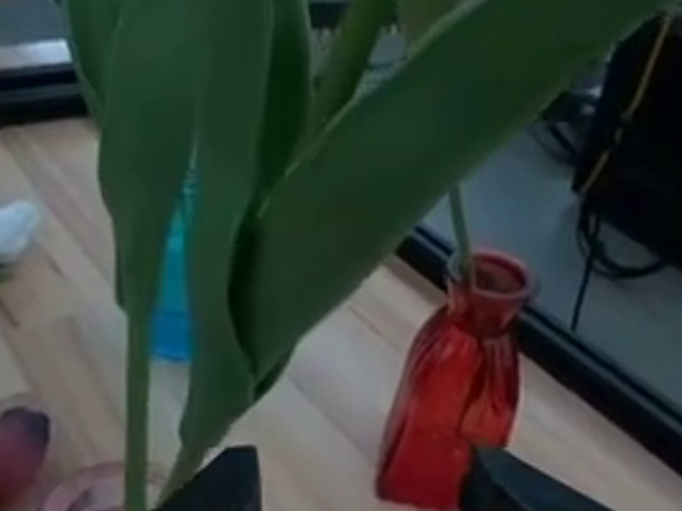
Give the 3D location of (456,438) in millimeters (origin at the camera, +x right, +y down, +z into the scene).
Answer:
(48, 77, 342)

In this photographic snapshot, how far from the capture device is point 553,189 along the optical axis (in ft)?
8.68

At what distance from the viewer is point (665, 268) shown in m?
2.28

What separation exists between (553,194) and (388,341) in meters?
2.25

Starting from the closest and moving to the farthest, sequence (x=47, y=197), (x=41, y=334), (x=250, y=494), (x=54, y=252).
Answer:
(x=250, y=494), (x=41, y=334), (x=54, y=252), (x=47, y=197)

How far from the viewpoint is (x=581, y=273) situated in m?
2.21

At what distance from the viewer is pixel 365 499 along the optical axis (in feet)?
1.17

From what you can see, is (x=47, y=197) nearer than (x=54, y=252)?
No

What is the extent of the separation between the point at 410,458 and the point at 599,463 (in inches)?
4.25

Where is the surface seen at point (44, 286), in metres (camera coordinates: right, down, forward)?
(-0.169, 0.017, 0.461)

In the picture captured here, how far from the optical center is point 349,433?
0.39 meters

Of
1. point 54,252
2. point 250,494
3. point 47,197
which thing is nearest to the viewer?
point 250,494

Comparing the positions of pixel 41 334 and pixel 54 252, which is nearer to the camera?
pixel 41 334

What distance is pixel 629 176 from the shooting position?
2.35 m

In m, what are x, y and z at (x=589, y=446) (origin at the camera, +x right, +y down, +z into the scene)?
(0.123, 0.095, 0.409)

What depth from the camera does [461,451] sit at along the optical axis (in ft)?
1.13

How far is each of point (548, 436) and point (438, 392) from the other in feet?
0.34

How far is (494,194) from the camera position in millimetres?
2560

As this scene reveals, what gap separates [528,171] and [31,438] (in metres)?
2.54

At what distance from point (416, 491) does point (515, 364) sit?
0.237 ft

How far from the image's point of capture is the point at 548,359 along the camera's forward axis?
0.45 metres

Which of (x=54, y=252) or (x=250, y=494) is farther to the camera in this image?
(x=54, y=252)

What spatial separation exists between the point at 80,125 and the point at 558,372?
0.41 meters
